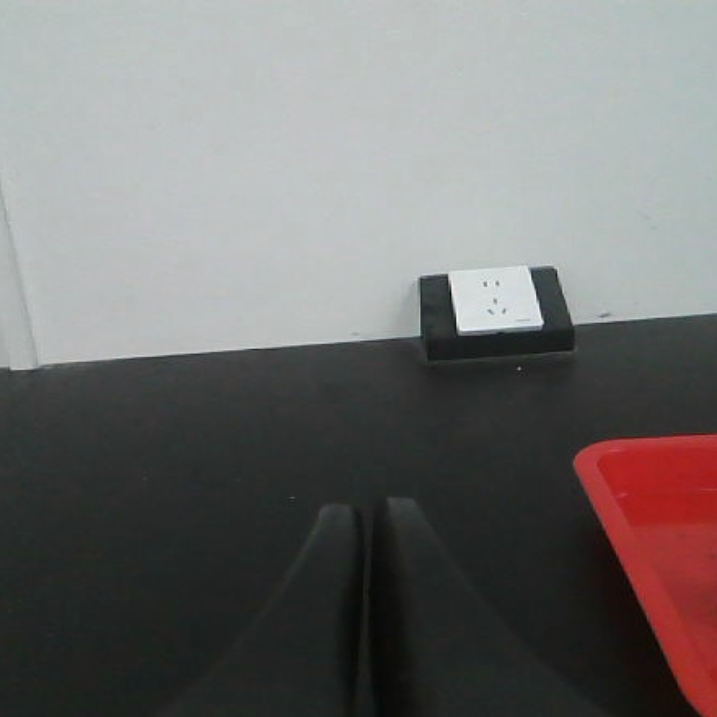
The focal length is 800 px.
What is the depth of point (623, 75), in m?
0.816
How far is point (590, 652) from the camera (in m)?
0.386
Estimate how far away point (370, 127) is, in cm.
83.0
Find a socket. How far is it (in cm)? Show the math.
Position in the image: (492, 300)
Opposite edges: (453, 304), (536, 297)
Size in the image = sqrt((536 - 453)^2 + (304 - 297)^2) = 83 px
Real size ≈ 8.6 cm
Distance = focal length * real size / size in the image = 800 * 8.6 / 83 = 82.9 cm
